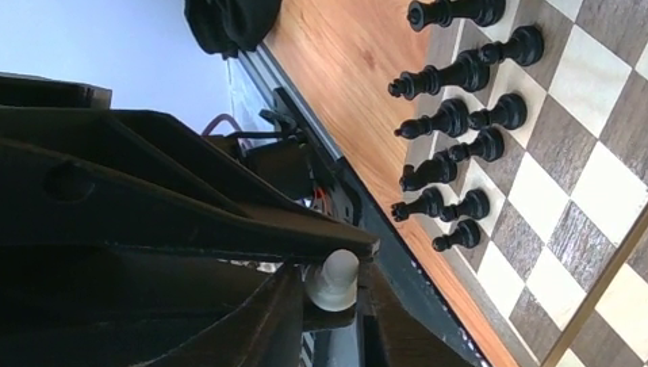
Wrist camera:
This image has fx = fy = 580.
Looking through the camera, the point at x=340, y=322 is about 0.156 meters away.
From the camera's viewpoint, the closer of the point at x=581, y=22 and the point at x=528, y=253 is the point at x=581, y=22.
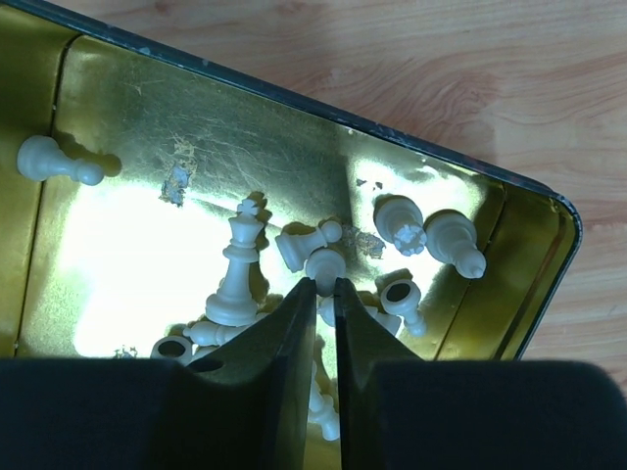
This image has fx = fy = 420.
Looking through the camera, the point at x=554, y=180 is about 0.161 meters away.
